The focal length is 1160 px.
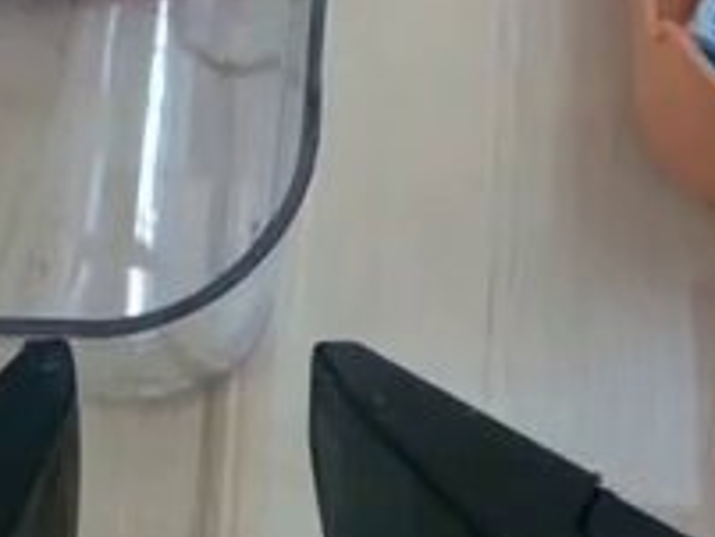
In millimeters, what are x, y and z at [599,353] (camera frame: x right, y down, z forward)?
(49, 17, 263)

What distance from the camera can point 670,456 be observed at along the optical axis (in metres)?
0.257

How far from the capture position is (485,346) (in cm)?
26.2

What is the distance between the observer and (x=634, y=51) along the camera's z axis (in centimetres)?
28.1

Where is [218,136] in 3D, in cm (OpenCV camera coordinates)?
(-3.3, -3.1, 27.3)

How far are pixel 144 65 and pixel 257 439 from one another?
0.095m

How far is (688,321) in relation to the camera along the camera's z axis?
266 mm

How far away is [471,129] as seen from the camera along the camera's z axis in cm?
27.7

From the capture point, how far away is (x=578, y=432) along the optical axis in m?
0.258

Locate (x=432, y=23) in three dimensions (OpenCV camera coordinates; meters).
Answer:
(0.017, -0.059, 0.285)

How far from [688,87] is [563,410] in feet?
0.236

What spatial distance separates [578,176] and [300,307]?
69 millimetres

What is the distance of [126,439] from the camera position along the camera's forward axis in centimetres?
25.1

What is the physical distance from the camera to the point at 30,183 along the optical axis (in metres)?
0.267

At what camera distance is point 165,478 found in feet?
0.817
